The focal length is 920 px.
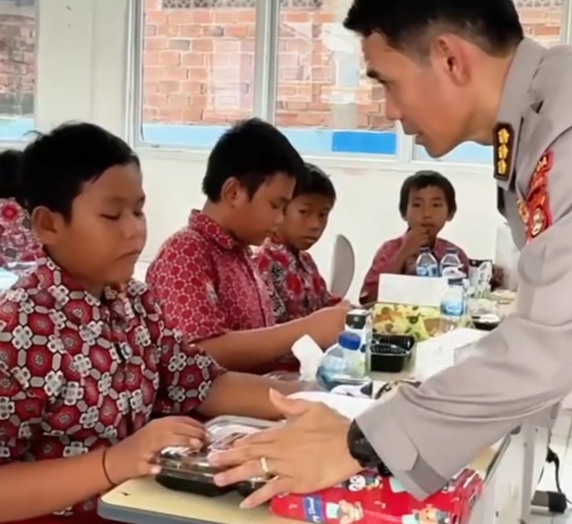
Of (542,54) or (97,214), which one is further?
(97,214)

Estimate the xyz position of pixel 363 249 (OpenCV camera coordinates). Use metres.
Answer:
(0.40, -0.07, 4.78)

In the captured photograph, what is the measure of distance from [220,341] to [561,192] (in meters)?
1.07

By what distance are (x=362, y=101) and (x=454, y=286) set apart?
236 cm

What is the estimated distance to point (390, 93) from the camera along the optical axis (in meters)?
1.22

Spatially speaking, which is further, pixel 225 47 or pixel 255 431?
pixel 225 47

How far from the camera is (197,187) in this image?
16.4 feet

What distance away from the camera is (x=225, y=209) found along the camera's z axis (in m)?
2.16

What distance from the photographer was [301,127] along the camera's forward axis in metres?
4.98

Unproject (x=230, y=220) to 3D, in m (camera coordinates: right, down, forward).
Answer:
(-0.13, -0.10, 2.16)

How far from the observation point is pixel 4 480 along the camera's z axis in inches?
49.8

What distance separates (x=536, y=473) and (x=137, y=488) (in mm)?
1954

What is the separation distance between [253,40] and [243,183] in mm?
2993

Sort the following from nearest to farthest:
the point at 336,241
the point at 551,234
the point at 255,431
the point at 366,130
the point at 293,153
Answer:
the point at 551,234, the point at 255,431, the point at 293,153, the point at 336,241, the point at 366,130

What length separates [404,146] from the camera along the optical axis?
15.6 feet

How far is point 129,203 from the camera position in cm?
152

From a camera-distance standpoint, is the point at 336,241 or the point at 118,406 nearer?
the point at 118,406

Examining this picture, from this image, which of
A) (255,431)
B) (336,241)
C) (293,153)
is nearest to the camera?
(255,431)

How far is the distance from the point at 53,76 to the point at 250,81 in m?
1.11

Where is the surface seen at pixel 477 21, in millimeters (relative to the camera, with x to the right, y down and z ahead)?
(243, -305, 1168)

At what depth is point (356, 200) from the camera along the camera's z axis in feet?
15.7

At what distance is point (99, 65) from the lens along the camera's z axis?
5.08 meters

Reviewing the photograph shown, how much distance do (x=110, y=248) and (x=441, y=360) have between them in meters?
0.77
